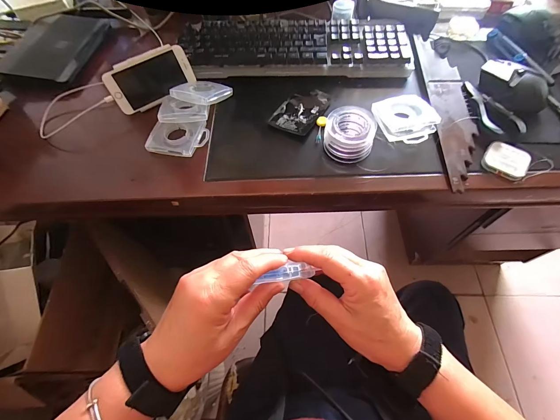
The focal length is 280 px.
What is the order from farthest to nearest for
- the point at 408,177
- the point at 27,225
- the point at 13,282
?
the point at 27,225 → the point at 13,282 → the point at 408,177

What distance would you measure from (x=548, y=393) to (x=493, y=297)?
31.0cm

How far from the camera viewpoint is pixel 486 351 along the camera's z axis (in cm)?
95.1

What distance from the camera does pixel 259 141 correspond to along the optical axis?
0.44m

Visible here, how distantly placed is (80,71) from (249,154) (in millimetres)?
393

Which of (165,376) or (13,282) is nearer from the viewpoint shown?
(165,376)

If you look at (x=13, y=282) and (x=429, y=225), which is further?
(x=429, y=225)

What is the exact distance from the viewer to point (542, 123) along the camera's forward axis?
1.387 ft

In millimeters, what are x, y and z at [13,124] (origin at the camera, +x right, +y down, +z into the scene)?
(-494, -158, 513)

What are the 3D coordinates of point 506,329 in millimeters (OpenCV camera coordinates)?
(821, 432, 1003)

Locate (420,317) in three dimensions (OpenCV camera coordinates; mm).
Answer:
(286, 219, 563)

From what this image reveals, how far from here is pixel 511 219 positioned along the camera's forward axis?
1244mm

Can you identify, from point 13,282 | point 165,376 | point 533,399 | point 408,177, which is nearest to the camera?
point 165,376

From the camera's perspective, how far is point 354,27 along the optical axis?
0.52 m

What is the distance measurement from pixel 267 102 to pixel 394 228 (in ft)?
2.89

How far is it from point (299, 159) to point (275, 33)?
11.02 inches

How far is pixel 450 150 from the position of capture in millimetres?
396

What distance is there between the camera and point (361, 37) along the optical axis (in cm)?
50.3

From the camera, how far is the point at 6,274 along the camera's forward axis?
45.1 cm

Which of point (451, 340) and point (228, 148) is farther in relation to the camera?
point (451, 340)

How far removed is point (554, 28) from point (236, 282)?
0.70m

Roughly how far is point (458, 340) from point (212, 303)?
0.55 metres

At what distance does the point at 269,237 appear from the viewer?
1179 millimetres
